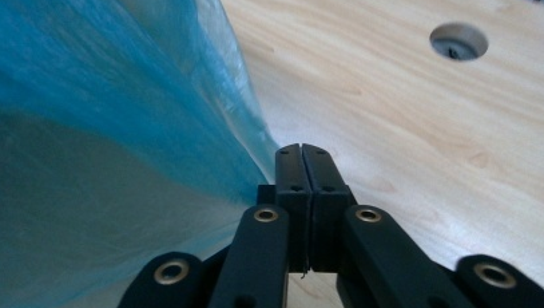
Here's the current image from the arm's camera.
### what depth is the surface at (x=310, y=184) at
8.6 cm

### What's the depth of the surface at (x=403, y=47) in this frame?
27.7 cm

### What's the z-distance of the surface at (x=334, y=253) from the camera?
8.0 cm

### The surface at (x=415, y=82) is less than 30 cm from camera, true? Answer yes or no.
yes

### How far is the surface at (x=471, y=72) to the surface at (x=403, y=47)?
6.2 cm

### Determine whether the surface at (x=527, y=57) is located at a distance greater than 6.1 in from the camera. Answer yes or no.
yes

